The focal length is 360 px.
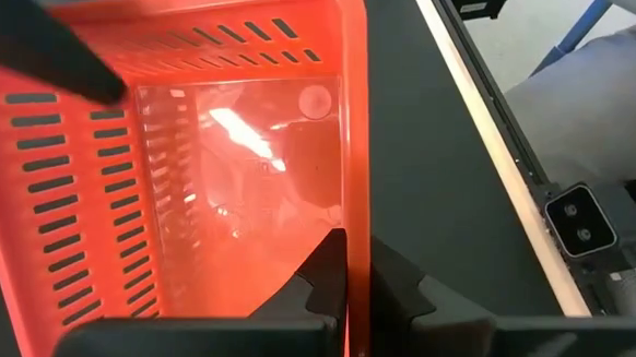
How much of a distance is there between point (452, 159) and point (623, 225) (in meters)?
0.121

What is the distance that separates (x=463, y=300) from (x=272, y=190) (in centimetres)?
11.8

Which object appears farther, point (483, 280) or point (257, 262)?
point (483, 280)

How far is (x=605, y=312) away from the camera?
24.8cm

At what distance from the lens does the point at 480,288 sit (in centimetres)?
25.7

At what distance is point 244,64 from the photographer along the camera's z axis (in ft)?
0.467

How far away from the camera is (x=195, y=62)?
0.460ft

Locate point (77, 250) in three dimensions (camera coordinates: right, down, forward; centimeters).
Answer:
(-9.6, 2.9, 13.9)

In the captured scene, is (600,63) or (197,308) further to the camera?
(600,63)

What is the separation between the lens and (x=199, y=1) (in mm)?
85

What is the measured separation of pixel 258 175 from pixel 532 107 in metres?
0.527

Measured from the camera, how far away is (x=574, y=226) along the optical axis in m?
0.243

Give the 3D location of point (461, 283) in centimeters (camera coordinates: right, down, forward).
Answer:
(10.6, 7.7, 25.9)

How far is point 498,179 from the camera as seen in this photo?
0.294 meters

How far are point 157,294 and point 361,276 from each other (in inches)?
5.63

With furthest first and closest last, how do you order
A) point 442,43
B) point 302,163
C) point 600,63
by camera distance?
point 600,63, point 442,43, point 302,163

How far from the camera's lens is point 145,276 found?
174 mm

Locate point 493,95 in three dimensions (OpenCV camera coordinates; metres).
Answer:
(0.162, -0.077, 0.326)

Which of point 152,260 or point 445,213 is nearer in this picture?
point 152,260

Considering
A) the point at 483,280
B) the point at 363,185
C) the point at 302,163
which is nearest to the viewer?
the point at 363,185

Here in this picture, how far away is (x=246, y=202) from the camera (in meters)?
0.173

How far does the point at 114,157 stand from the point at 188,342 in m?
0.149

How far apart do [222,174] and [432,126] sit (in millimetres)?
209
